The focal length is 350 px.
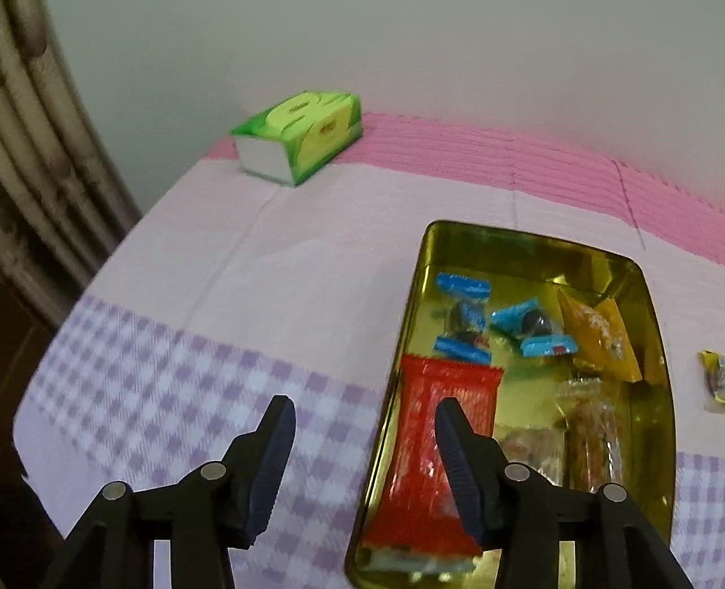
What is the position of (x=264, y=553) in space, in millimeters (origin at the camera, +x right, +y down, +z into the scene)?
(-57, 148, 153)

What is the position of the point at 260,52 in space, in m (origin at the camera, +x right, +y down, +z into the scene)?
(-0.155, -0.372, 0.422)

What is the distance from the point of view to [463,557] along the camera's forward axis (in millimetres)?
131

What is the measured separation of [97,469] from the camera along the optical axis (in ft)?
0.600

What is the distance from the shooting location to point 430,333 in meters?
0.236

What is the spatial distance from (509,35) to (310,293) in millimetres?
387

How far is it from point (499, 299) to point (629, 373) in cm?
11.5

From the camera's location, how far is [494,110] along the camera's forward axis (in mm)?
396

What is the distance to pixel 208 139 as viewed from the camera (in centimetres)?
58.6

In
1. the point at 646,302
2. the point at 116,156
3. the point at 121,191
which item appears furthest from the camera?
the point at 121,191

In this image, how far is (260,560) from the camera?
0.494 feet

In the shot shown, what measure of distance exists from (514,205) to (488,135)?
5.89 inches

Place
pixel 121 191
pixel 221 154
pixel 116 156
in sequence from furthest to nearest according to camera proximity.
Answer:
pixel 121 191 → pixel 116 156 → pixel 221 154

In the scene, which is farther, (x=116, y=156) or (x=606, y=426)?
(x=116, y=156)

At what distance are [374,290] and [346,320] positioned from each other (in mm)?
34

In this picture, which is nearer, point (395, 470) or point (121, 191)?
point (395, 470)

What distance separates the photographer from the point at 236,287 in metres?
0.277

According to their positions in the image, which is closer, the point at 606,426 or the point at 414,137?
the point at 606,426

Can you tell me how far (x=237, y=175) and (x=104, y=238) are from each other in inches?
25.90

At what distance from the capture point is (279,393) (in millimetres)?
216

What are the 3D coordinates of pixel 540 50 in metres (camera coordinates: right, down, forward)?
(0.216, -0.303, 0.308)

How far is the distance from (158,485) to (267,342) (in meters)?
0.131

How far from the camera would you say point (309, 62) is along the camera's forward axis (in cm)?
42.1
